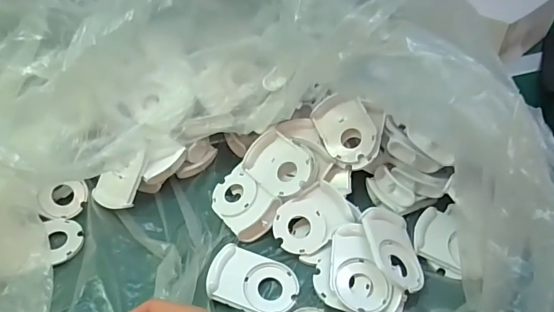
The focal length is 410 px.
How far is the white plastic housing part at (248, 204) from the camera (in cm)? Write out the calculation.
Edges: (224, 178), (270, 226)
True size ≈ 7.4 cm
Apparent size = √((270 − 224)² + (226 − 178)²) = 66 px
Distance from the camera = focal length × true size ÷ apparent size = 410 × 7.4 ÷ 66 = 46.0 cm
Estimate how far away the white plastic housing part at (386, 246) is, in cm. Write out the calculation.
Edges: (380, 207), (409, 292)
True size ≈ 8.7 cm
Apparent size = √((409 − 380)² + (292 − 207)²) = 90 px
Distance from the camera = focal length × true size ÷ apparent size = 410 × 8.7 ÷ 90 = 39.6 cm
